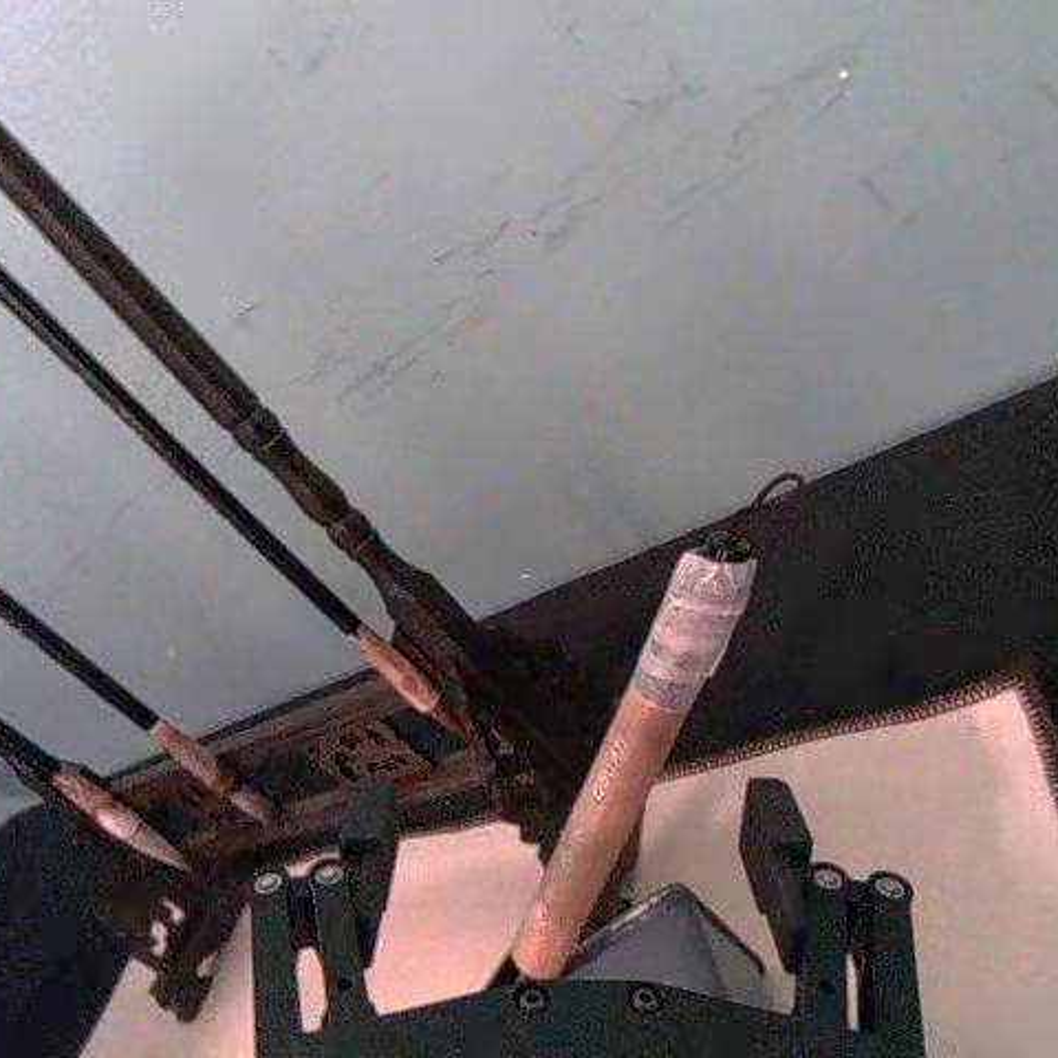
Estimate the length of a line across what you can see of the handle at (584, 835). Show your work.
True size: about 1.2 cm
Edges: (565, 826), (617, 850)
Apparent size = sqrt((617 - 565)^2 + (850 - 826)^2) = 57 px
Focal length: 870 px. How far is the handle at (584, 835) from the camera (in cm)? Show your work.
Distance from the camera = focal length * true size / apparent size = 870 * 1.2 / 57 = 18.3 cm
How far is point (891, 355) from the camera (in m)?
0.380
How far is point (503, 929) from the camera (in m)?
0.341
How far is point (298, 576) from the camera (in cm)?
26.6
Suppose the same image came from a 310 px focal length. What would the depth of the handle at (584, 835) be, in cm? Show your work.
Distance from the camera = focal length * true size / apparent size = 310 * 1.2 / 57 = 6.5 cm
